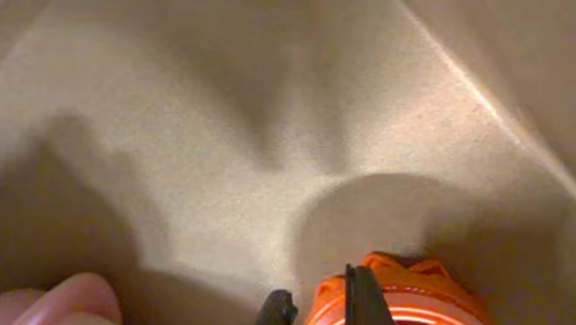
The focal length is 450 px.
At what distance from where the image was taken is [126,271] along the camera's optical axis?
5.51 inches

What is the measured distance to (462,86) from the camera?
10.5 cm

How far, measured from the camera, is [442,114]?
4.26 inches

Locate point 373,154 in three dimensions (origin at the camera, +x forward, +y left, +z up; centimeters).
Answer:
(11.4, -2.2, 0.2)

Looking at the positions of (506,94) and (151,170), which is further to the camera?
(151,170)

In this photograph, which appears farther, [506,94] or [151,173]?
[151,173]

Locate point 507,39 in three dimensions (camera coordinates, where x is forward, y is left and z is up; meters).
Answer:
(0.099, -0.050, 0.028)

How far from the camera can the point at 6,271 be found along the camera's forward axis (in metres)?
0.146

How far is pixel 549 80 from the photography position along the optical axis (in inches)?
3.99

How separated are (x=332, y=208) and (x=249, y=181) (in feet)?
0.077

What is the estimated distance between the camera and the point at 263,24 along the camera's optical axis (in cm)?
10.6

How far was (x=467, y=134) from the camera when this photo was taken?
109mm

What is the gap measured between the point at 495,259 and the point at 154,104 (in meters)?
0.100

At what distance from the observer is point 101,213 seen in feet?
0.437

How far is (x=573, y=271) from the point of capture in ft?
0.390

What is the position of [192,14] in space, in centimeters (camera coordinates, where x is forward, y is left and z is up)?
(10.7, 2.3, 3.6)

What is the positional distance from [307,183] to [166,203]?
4.1cm

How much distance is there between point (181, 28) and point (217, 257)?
0.066 meters

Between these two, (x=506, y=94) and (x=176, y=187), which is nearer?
(x=506, y=94)

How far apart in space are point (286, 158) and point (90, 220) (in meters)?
0.063
